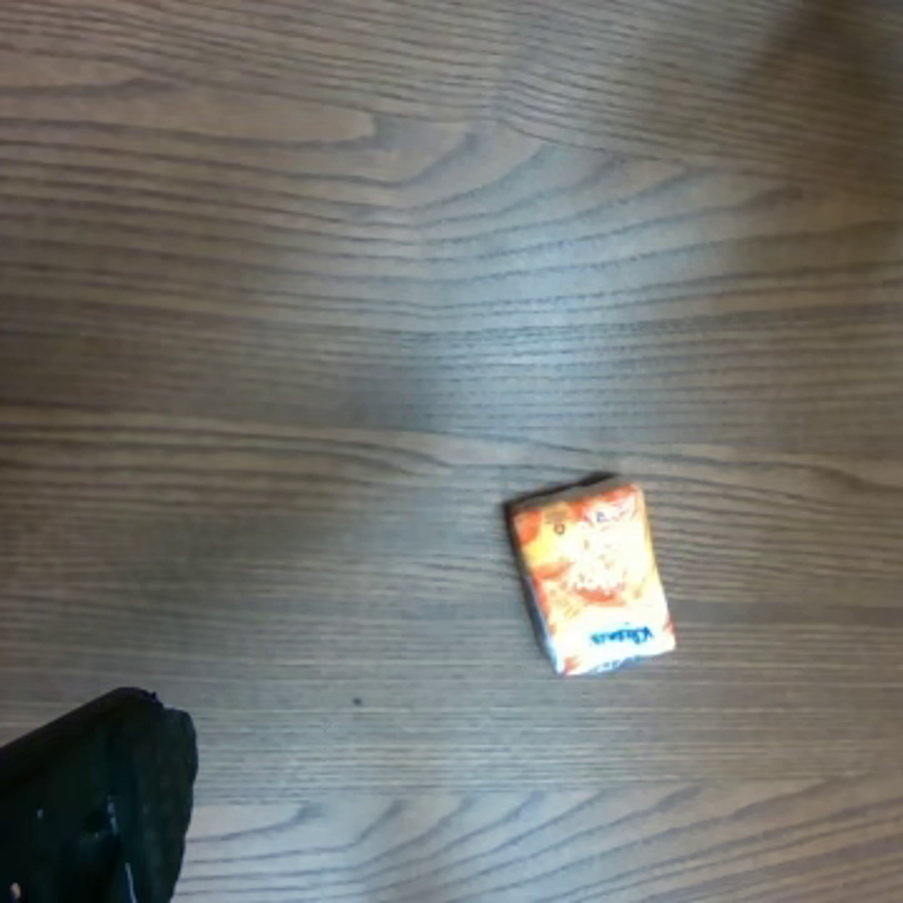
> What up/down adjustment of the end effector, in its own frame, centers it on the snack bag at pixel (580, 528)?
down: 3.8 in
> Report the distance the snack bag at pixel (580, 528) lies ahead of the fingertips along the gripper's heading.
8.2 in
